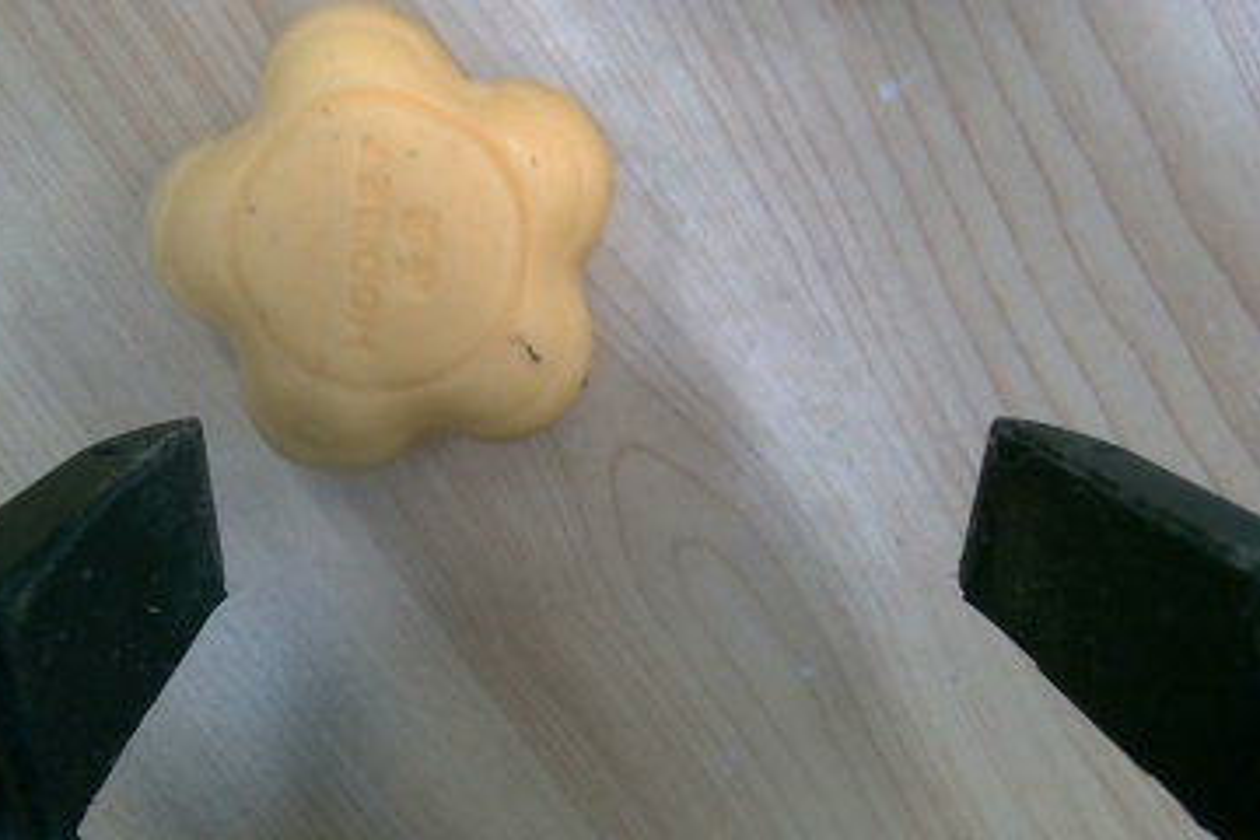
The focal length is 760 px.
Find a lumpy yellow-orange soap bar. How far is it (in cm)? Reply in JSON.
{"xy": [376, 225], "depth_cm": 9.7}
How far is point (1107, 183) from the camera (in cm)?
13.7
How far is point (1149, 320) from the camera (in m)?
0.141
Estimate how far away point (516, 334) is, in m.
0.101
